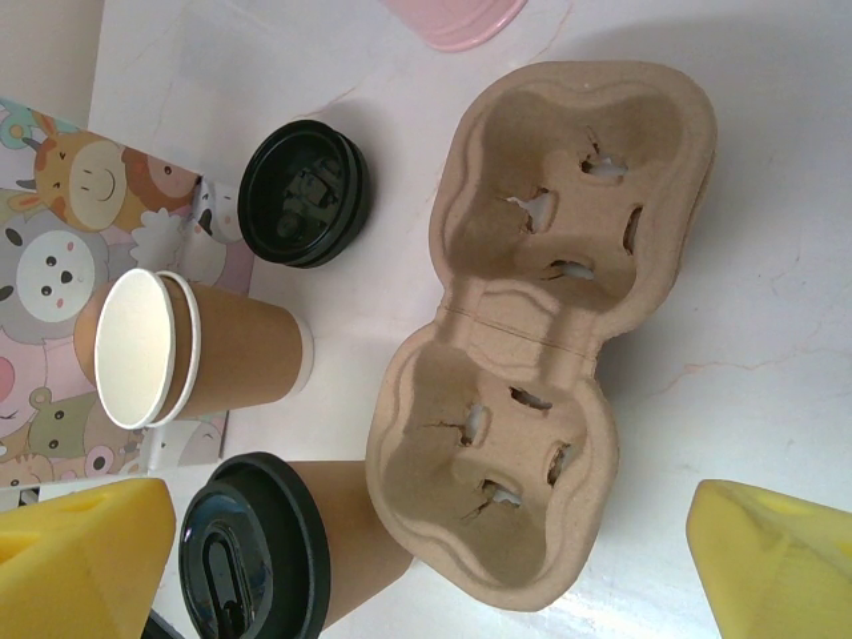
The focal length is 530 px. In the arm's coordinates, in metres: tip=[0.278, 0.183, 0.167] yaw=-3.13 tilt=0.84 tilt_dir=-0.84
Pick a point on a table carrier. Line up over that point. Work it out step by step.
Table carrier: at (533, 321)
Going straight down, the gripper lands at: (613, 451)
Gap right in the picture ≈ -0.028 m
Gap up in the picture ≈ 0.046 m
Picture right, in the arm's axes = (cos(yaw), sin(yaw)) = (cos(-3.13), sin(-3.13)) = (-1.000, -0.012)
Picture up, in the arm's axes = (-sin(yaw), cos(yaw)) = (0.012, -1.000)
Move = gap right × picture right + gap up × picture up = -0.028 × (-1.000, -0.012) + 0.046 × (0.012, -1.000) = (0.029, -0.046) m
Target = tip + move = (0.278, 0.183) + (0.029, -0.046) = (0.307, 0.137) m
Distance to move = √(0.029² + (-0.046)²) = 0.054 m
Already lined up (within 0.02 m)? 0.054 ≥ 0.02, so no
